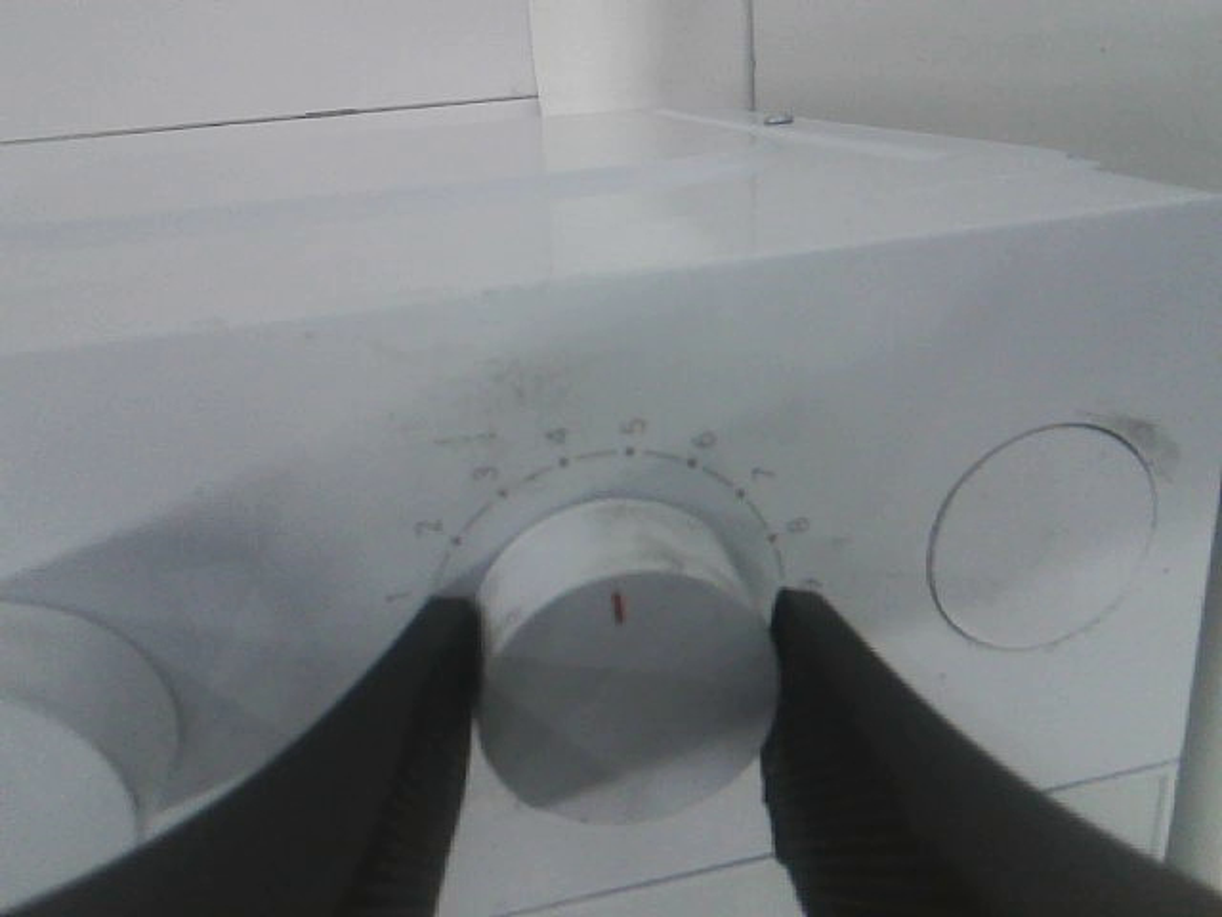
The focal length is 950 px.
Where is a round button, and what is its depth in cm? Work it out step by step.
Position in the image: (1041, 537)
Opposite edges: (986, 648), (1094, 422)
Span in pixels = sqrt((1094 - 986)**2 + (648 - 422)**2) = 250 px
Actual span ~ 3.6 cm
Distance = focal length * actual span / span in pixels = 950 * 3.6 / 250 = 13.7 cm
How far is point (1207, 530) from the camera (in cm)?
14.2
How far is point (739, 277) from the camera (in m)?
0.12
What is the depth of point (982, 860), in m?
0.07
